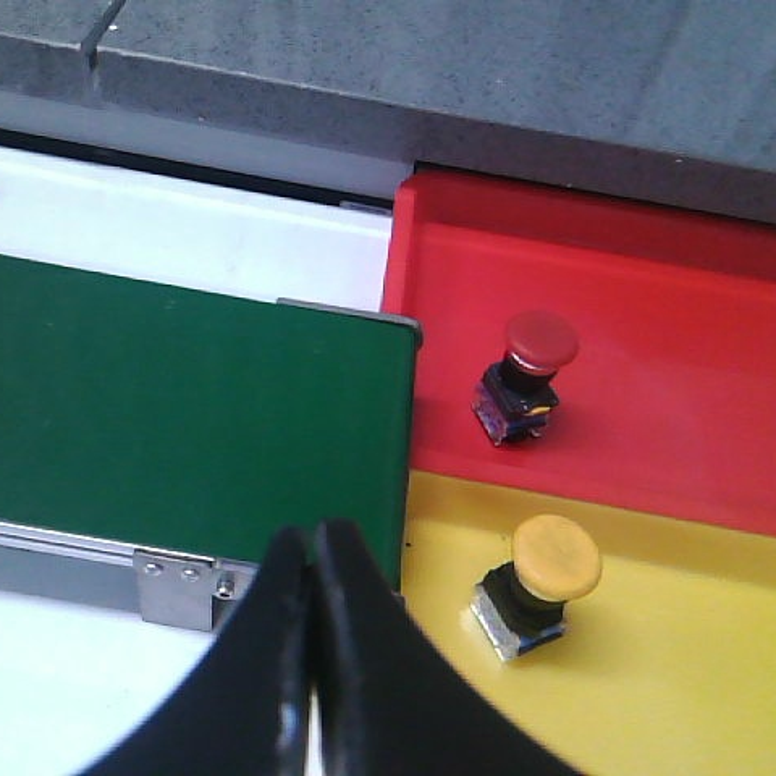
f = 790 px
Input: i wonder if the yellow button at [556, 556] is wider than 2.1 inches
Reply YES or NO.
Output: NO
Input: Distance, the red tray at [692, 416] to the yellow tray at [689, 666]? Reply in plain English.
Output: Just about 6.3 inches.
